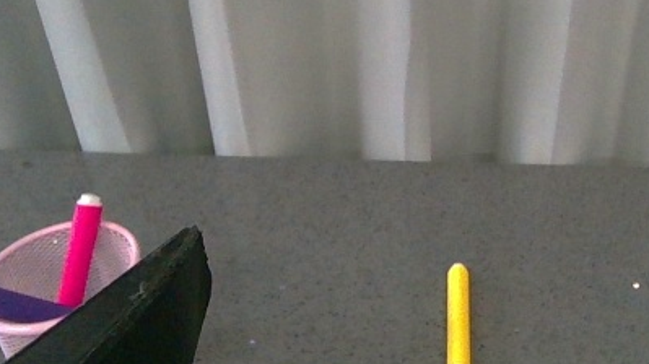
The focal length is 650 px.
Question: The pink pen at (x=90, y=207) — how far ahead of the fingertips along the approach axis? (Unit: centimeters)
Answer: ~23.3 centimeters

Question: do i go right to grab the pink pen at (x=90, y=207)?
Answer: No

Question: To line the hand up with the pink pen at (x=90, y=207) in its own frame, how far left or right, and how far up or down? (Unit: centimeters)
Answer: Left by 20.5 centimeters / down by 18.1 centimeters

